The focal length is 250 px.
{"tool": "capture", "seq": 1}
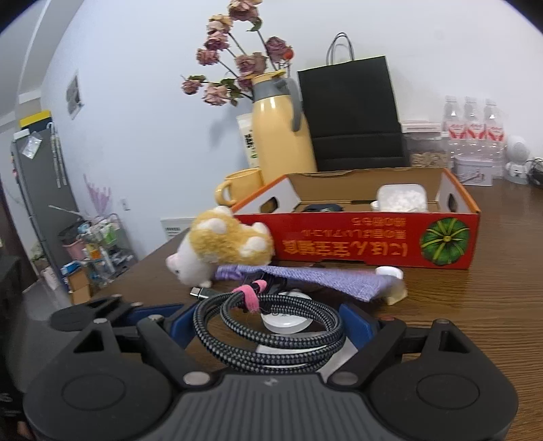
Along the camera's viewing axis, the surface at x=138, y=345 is 0.080 m out.
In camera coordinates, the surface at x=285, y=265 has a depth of 0.331 m.
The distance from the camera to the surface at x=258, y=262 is 0.292 m.
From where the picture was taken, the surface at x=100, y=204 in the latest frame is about 1.686 m away.
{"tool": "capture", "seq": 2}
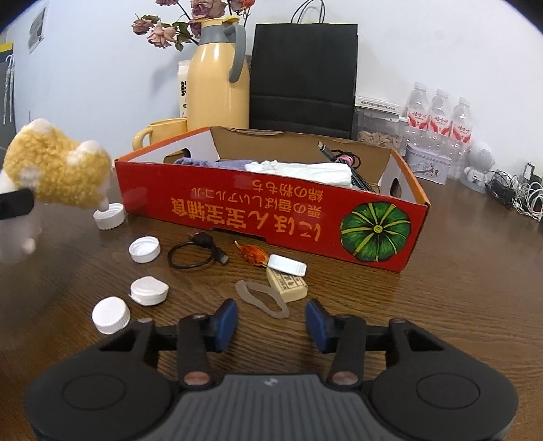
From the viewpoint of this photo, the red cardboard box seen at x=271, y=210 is 0.216 m away.
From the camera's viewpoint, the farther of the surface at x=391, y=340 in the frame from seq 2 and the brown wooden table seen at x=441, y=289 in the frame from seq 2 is the brown wooden table seen at x=441, y=289 in the frame from seq 2.
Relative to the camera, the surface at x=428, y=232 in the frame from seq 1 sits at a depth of 0.232 m.
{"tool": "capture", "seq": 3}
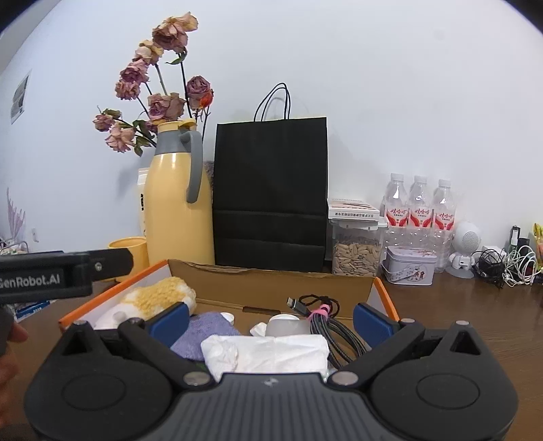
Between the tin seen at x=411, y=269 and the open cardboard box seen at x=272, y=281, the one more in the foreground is the open cardboard box.
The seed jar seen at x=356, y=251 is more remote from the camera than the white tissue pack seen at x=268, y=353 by 0.288 m.
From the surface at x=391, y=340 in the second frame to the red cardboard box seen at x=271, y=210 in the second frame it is 0.157 m.
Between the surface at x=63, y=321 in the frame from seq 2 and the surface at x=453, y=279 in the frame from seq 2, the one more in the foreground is the surface at x=63, y=321 in the frame from seq 2.
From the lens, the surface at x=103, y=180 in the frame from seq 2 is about 0.156 m away.
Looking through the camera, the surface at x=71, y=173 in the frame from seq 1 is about 1.781 m away.
